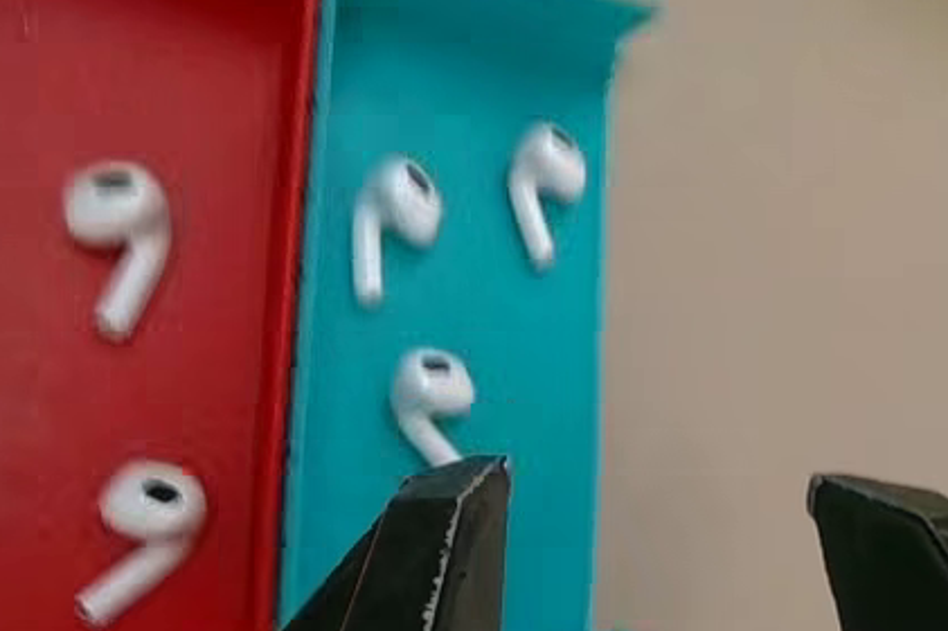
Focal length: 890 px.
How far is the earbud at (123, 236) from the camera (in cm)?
17.6
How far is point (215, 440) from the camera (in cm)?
17.9
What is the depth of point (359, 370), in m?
0.194
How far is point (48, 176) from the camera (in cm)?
17.2
